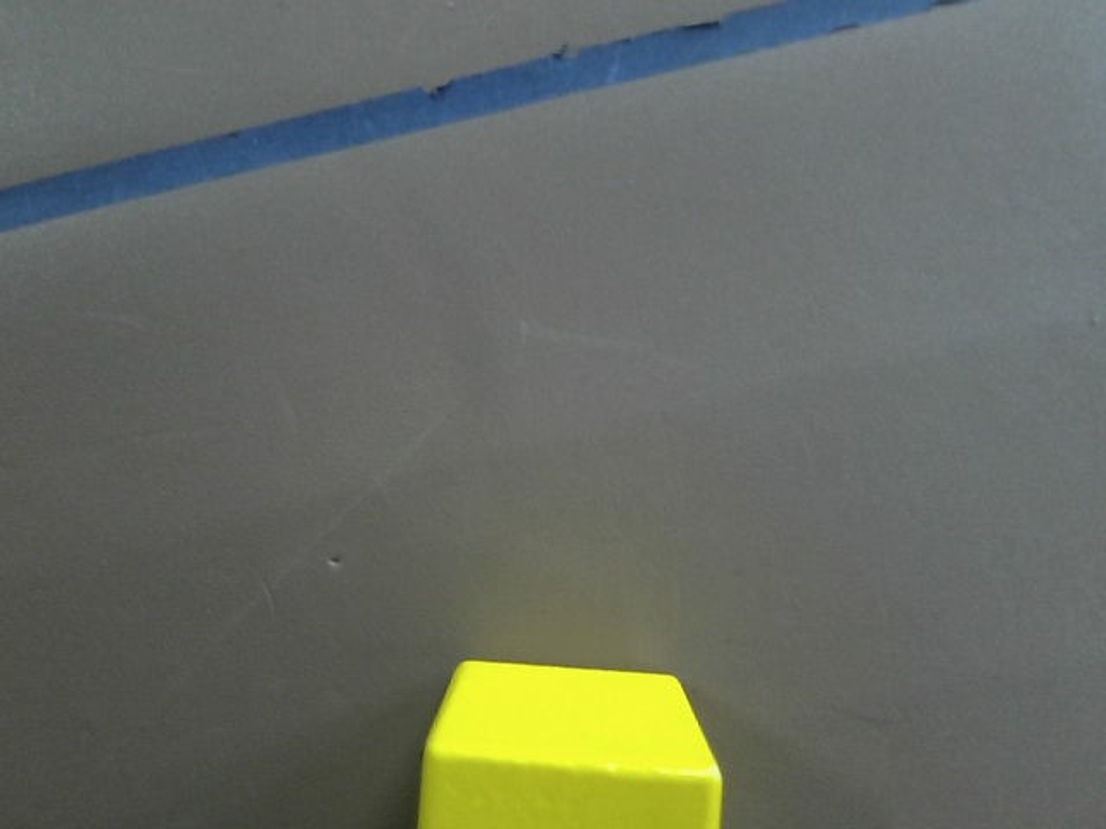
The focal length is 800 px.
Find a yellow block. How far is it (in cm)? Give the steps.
Location: (536, 746)
Opposite edges: (427, 745), (707, 745)
Size in the image = 707 - 427 = 280 px
Physical size: about 5.0 cm
Distance = focal length * physical size / size in the image = 800 * 5.0 / 280 = 14.3 cm
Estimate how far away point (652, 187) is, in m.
0.18
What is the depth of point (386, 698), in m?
0.18
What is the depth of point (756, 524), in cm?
18.2
